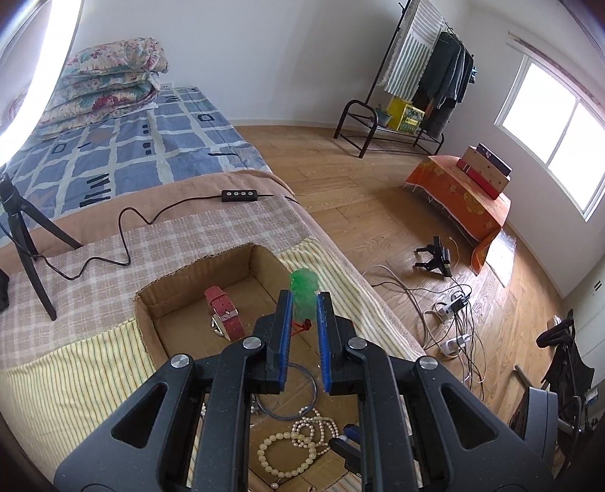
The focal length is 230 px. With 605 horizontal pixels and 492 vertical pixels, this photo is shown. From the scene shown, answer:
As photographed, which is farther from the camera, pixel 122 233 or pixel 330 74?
pixel 330 74

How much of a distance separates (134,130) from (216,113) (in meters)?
0.337

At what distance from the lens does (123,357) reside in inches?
7.14

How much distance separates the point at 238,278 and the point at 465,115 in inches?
122.21

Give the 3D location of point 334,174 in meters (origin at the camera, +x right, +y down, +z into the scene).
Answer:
(0.175, -0.370, 1.301)

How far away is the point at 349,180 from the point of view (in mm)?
1304

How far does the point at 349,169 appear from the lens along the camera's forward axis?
4.627 ft

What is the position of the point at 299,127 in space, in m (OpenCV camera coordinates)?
(-0.032, -0.891, 1.720)

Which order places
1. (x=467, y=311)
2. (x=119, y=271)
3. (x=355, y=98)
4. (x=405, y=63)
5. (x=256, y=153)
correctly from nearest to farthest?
(x=119, y=271) < (x=256, y=153) < (x=467, y=311) < (x=405, y=63) < (x=355, y=98)

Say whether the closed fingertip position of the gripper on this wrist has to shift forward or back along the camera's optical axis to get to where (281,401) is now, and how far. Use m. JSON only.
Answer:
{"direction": "forward", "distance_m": 0.078}

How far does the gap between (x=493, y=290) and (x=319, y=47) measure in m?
1.987

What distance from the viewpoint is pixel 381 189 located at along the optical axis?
135.5cm

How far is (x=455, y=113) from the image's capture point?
209.4cm

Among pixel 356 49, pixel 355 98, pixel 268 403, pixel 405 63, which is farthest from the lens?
pixel 355 98

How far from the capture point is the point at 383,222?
111.1cm

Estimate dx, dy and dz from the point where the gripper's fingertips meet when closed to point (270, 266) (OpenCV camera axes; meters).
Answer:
(-0.040, -0.002, 0.148)

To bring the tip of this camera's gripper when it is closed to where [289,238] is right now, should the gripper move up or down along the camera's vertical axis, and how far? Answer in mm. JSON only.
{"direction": "up", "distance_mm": 36}

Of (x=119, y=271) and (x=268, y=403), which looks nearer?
(x=268, y=403)

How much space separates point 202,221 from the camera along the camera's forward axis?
359mm

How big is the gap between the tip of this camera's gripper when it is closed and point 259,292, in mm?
178

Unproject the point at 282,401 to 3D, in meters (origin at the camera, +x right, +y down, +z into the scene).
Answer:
(-0.023, 0.177, 0.208)

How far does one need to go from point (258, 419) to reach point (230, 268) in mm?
182

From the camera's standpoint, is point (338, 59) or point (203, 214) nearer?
point (203, 214)

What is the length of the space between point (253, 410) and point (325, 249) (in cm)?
27.4

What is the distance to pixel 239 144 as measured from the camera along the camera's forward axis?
24.45 inches

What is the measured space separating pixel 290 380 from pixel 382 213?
1078 millimetres

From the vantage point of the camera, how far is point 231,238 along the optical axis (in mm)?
354
